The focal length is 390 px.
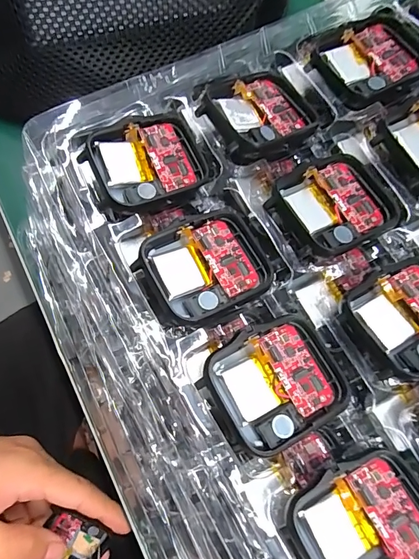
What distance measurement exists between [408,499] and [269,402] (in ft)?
0.16

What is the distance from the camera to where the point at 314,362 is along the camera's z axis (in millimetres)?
138

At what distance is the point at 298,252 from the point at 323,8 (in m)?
0.13

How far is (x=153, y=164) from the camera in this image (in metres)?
0.16

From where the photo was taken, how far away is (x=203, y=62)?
7.35 inches

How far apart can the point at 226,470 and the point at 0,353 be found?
37.8cm

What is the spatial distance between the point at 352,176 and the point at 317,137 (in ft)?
0.08

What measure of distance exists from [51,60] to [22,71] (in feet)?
0.07

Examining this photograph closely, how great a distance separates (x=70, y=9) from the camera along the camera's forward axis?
0.721ft

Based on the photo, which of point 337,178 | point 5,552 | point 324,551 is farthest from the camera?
point 5,552

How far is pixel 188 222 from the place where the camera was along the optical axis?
14.8 centimetres

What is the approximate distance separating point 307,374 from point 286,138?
9.5cm

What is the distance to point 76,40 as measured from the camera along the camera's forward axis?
231 millimetres

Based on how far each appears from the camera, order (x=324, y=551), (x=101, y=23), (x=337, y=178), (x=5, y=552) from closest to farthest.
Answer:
(x=324, y=551), (x=337, y=178), (x=5, y=552), (x=101, y=23)

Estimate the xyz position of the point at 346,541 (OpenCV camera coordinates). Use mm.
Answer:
(40, 79, 117)

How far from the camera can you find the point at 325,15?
8.12 inches

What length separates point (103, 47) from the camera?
24.0cm

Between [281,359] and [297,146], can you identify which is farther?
[297,146]

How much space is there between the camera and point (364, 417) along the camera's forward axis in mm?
148

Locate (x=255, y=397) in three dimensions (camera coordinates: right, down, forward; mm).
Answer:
(14, 40, 130)

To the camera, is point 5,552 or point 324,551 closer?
point 324,551

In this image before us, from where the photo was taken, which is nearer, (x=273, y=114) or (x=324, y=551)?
(x=324, y=551)

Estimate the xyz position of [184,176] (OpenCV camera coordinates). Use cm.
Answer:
(-1.2, -4.0, 15.8)
